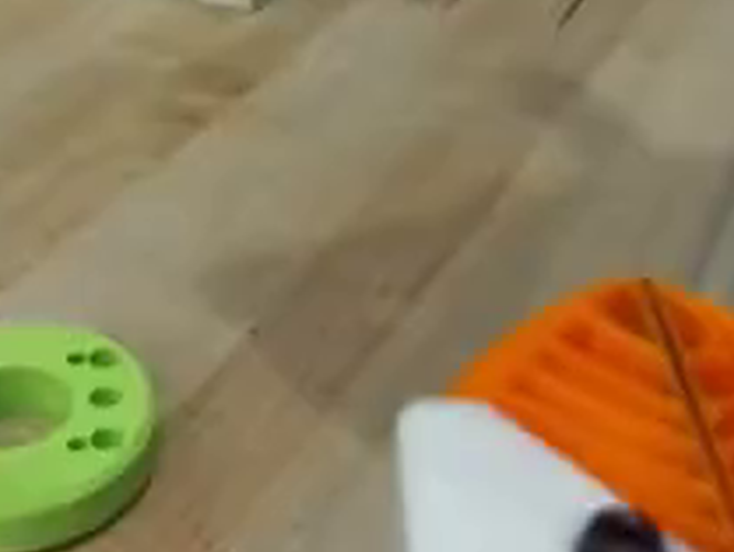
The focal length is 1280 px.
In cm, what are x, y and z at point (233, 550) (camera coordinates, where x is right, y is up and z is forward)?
(-3.9, -7.9, 37.3)

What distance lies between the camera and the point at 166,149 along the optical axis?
1.819ft

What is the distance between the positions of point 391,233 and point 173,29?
21.4cm

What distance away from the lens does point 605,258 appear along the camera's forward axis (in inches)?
19.61

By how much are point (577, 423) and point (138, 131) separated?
45.4 cm

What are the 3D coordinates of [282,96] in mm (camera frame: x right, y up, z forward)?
(-40, 84, 597)

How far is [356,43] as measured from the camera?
0.64 meters

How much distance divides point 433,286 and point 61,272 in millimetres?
140

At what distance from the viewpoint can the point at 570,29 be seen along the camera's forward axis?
2.187 feet

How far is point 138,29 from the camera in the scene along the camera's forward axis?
2.142 ft

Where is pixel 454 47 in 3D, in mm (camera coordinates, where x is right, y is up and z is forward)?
(44, 116, 644)

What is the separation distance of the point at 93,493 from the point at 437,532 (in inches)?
10.38

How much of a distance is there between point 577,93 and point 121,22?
23.7 cm

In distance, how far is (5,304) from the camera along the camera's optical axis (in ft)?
1.52

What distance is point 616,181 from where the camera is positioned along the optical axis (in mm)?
544

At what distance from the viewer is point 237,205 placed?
520 mm

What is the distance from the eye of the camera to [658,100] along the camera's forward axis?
0.60m

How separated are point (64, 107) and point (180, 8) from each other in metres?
0.12
